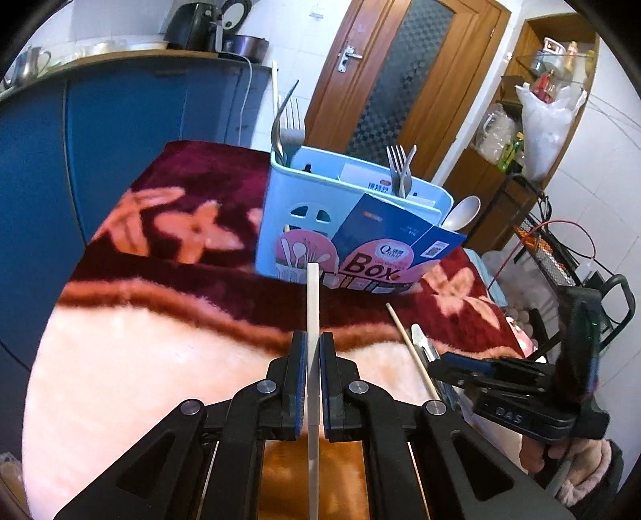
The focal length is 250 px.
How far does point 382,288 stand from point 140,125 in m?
0.740

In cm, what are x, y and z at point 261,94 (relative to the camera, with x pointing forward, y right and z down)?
(114.2, -31.4, -104.9)

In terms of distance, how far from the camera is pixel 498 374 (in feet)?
0.555

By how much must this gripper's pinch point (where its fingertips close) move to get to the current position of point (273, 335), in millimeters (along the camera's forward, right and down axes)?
(54, -32, 13)

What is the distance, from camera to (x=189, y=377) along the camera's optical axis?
0.140 metres

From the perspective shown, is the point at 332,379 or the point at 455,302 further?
the point at 455,302

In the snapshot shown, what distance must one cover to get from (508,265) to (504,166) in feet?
2.046

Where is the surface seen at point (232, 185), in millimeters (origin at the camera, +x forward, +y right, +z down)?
(316, -116, -124)

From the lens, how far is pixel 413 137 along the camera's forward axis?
48.13 inches

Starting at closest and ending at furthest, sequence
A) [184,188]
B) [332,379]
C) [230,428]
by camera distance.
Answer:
[230,428] → [332,379] → [184,188]

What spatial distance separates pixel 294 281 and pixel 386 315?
97mm

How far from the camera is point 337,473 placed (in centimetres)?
12.4

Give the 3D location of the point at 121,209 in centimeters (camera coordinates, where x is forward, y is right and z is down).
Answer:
(21.5, -22.4, -7.4)

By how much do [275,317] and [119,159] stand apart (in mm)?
661

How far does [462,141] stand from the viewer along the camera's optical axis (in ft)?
3.743

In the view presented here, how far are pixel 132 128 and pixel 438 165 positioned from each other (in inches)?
60.67

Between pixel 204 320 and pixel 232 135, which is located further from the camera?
pixel 232 135

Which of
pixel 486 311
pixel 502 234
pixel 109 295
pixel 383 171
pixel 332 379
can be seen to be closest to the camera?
pixel 332 379

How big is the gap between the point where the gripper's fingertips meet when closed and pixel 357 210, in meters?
0.089

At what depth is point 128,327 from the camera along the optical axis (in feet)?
0.472

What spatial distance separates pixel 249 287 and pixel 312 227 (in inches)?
2.98

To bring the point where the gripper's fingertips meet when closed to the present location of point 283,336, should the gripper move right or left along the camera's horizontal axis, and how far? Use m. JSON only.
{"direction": "left", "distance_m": 0.025}

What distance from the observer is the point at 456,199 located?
1.058 m

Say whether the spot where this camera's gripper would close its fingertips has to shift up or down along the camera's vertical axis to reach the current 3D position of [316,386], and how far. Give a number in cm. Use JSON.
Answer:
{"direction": "down", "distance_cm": 1.9}

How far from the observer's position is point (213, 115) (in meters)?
0.823

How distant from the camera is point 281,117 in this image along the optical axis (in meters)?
0.176

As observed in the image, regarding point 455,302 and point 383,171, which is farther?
point 455,302
